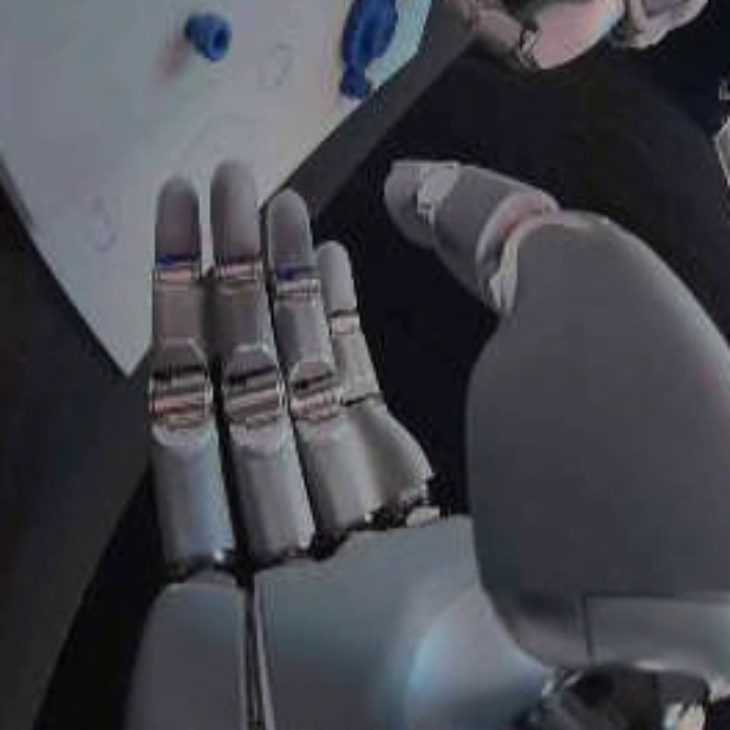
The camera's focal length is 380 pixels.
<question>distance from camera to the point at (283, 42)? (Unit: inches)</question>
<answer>Roughly 6.9 in from the viewpoint.</answer>
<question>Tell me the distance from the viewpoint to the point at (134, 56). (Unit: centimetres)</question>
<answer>Roughly 10.1 cm from the viewpoint.</answer>
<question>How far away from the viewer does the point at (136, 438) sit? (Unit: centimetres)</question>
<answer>The depth is 25.3 cm.</answer>
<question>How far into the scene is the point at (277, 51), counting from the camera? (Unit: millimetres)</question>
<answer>Its depth is about 174 mm.</answer>
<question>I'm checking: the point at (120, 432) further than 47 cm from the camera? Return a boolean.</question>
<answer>false</answer>
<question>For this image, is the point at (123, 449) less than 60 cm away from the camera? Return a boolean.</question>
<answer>true</answer>
